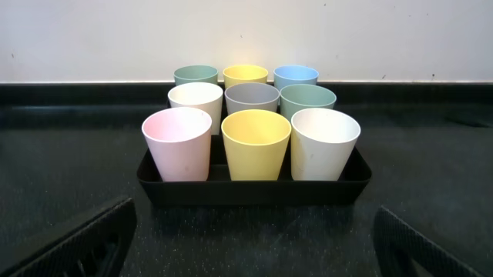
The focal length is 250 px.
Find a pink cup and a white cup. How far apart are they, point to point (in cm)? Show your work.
Pink cup: at (177, 127), depth: about 30.6 cm
White cup: at (326, 129), depth: about 30.0 cm
Difference across the image: about 18.0 cm
Depth difference = 30.6 - 30.0 = 0.6 cm
Total distance = sqrt(difference across the image^2 + depth difference^2) = sqrt(18.0^2 + 0.6^2) = 18.0 cm
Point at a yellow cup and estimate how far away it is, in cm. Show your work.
Pixel: (256, 129)
Edge pixels: (256, 109), (256, 179)
Apparent span = 179 - 109 = 70 px
Real span: about 8.0 cm
Distance = focal length * real span / apparent span = 250 * 8.0 / 70 = 28.6 cm
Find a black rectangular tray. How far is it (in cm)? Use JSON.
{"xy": [219, 191], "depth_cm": 27.1}
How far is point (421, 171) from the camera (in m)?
0.344
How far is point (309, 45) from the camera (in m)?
0.456
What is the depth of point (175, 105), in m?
0.328
